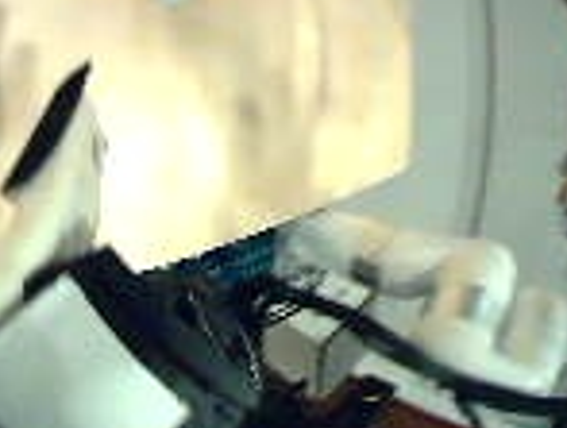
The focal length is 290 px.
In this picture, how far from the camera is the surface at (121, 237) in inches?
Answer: 9.6
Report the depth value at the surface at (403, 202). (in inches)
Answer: 47.2
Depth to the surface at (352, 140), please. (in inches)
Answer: 18.8
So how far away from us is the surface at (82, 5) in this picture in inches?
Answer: 5.8
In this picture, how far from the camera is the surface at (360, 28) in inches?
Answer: 16.4
